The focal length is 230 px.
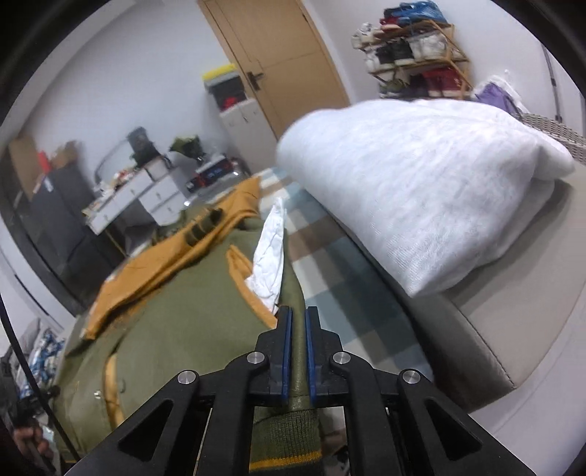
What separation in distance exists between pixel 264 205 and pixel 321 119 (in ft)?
0.821

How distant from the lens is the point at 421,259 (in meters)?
0.075

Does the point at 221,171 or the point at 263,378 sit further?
the point at 221,171

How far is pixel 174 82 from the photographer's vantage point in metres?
1.286

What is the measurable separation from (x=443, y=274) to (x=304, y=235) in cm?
22.8

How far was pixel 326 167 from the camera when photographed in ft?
0.441

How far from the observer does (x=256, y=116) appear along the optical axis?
1.291m

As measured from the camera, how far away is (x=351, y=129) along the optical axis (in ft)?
0.429

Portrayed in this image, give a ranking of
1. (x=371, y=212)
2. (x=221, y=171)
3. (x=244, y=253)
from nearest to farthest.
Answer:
(x=371, y=212)
(x=244, y=253)
(x=221, y=171)

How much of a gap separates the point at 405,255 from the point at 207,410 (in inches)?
3.68

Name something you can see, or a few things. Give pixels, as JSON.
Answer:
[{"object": "ribbed hem", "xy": [286, 435]}]

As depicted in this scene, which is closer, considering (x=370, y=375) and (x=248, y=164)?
(x=370, y=375)

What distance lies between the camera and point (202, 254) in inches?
12.47

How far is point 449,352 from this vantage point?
0.106 metres

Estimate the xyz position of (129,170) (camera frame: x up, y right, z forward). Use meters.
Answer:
(0.656, -1.365, 1.351)

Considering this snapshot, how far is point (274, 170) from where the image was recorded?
22.98 inches

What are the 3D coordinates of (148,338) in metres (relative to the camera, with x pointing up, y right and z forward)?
(-0.099, -0.172, 0.201)

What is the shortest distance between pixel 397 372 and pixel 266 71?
2.161m
